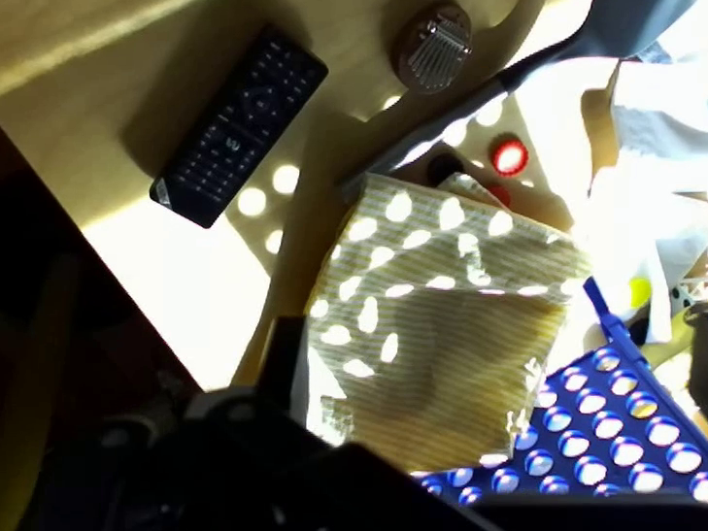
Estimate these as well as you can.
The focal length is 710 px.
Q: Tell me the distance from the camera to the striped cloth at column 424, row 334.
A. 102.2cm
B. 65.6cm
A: B
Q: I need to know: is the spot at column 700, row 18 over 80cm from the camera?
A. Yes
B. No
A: B
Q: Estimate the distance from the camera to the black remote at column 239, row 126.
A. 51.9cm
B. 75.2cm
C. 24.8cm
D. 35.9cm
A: A
